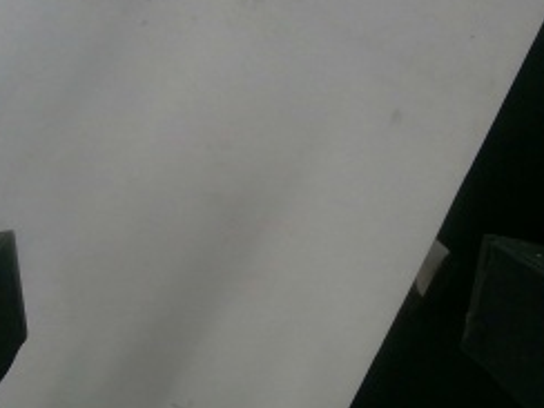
Question: Determine the distance from the point at [308, 179] to the point at [277, 340]. I need it in cm.
Answer: 7 cm

Question: dist the point at [81, 400] to the point at [442, 395] (cm)?
Answer: 24 cm

Question: Would you say the point at [331, 346] or the point at [81, 400] is farther from the camera?
Answer: the point at [331, 346]

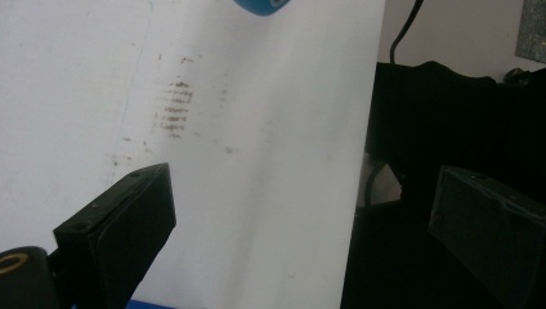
Question: Determine the distance from the point at [177, 139] to the point at [204, 173]. I need it in cm.
Answer: 5 cm

Question: dist the point at [482, 233] to the point at [200, 186] (cm)?
Answer: 31 cm

Question: Would you say the point at [482, 233] or the point at [89, 56] is farther from the camera?
Answer: the point at [89, 56]

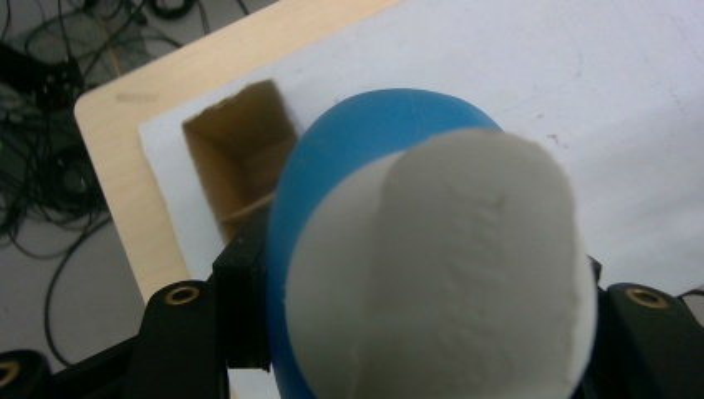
Question: Determine the distance from the point at [660, 261] to the point at [557, 35]. I need it in cm.
Answer: 32 cm

Question: dist the point at [623, 383] to the point at [87, 320] (cm)?
Answer: 147 cm

Question: Would you say the point at [394, 67] or the point at [87, 320] is farther from the camera?
Answer: the point at [87, 320]

